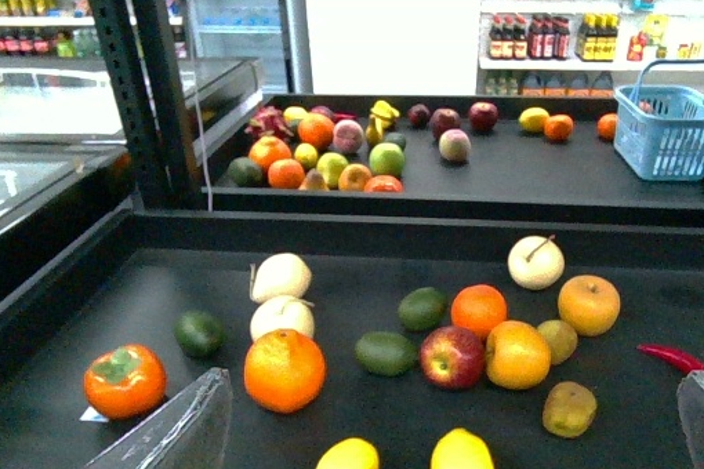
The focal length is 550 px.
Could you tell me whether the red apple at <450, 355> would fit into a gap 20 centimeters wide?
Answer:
yes
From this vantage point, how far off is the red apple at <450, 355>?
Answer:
about 66.9 centimeters
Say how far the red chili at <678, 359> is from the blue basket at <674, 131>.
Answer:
about 71.0 centimeters
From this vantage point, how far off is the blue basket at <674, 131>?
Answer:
about 123.5 centimeters
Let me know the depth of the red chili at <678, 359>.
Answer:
about 72.6 centimeters
